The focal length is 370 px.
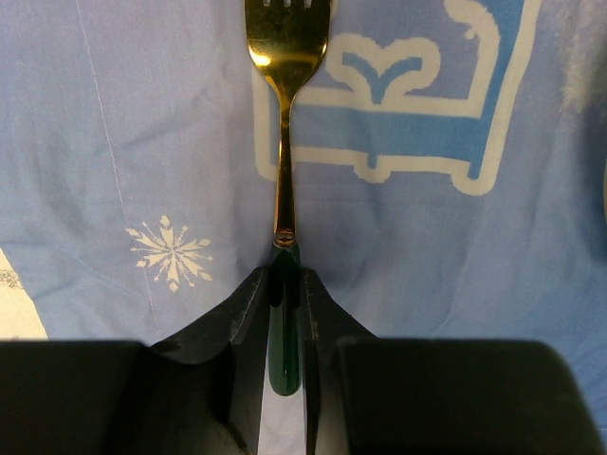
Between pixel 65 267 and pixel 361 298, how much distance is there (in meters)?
0.118

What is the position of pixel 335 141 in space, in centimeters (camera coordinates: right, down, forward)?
(1.1, -2.9, 11.6)

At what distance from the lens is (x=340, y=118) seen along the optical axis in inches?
4.44

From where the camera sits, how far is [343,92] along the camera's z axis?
10.9 cm

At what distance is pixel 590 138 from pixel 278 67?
98 mm

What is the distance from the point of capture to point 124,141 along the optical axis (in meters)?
0.118

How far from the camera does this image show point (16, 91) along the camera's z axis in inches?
4.38

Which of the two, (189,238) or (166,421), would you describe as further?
(189,238)

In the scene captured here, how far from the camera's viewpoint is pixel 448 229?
0.430 feet

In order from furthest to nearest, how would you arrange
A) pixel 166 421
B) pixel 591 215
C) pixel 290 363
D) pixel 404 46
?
pixel 290 363
pixel 591 215
pixel 404 46
pixel 166 421

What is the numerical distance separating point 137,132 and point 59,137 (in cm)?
2.6

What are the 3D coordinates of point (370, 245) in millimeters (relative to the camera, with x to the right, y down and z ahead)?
(26, 4, 135)

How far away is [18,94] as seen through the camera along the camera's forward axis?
4.40 inches

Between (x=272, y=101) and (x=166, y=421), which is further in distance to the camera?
(x=272, y=101)

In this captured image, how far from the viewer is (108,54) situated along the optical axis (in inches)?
4.14

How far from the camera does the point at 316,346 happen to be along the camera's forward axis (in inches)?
2.87

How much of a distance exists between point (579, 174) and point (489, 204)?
0.028m
